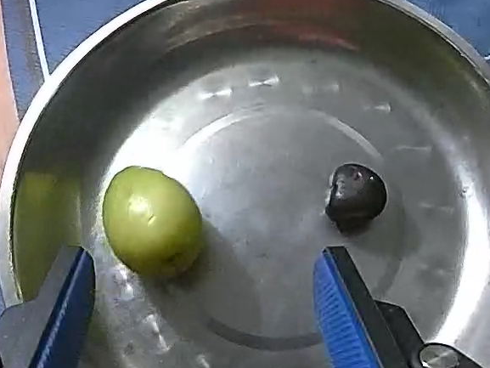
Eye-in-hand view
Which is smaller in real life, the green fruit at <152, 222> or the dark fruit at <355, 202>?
dark fruit
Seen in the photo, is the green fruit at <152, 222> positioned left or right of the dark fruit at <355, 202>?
left
